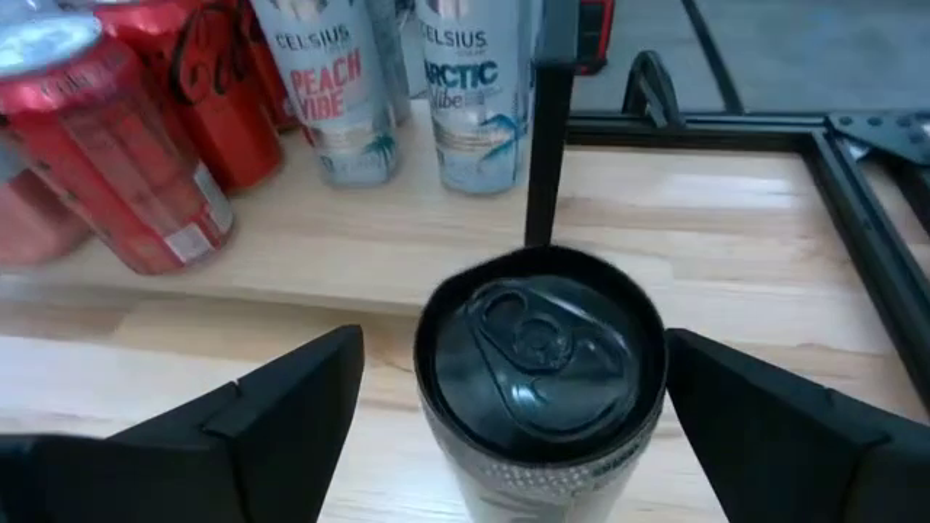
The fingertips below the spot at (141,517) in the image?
no
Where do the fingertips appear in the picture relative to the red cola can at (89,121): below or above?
below
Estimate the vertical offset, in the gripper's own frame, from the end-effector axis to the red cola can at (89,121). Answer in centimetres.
4.3 cm up
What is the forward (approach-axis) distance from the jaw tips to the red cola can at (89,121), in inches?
about 4.3 in
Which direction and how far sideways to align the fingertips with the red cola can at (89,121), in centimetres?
17.2 cm to the left
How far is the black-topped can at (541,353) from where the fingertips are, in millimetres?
about 11 mm
